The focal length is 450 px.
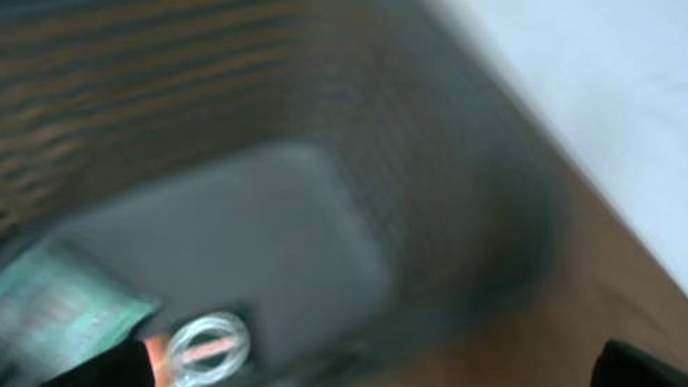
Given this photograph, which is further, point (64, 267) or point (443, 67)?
point (64, 267)

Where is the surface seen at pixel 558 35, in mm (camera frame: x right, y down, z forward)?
(271, -200, 557)

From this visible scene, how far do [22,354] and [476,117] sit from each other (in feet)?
1.320

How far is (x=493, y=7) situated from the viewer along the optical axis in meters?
0.629

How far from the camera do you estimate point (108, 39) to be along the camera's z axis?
331 mm

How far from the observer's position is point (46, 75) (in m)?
0.328

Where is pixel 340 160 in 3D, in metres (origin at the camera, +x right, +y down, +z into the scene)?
(-0.003, -0.037, 0.503)

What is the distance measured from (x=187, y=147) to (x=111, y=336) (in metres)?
0.188

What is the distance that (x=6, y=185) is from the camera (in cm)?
38.6

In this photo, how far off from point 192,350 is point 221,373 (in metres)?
0.033

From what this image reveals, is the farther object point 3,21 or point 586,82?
point 586,82

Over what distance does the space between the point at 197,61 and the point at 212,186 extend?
0.151 metres

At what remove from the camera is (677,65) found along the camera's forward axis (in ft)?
1.479

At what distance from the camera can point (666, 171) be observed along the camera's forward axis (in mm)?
501

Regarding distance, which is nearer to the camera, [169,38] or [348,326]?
[169,38]

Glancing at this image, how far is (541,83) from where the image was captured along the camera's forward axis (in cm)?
60.6

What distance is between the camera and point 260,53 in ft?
1.348

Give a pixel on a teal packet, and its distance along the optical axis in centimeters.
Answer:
(42, 310), 39.1 centimeters
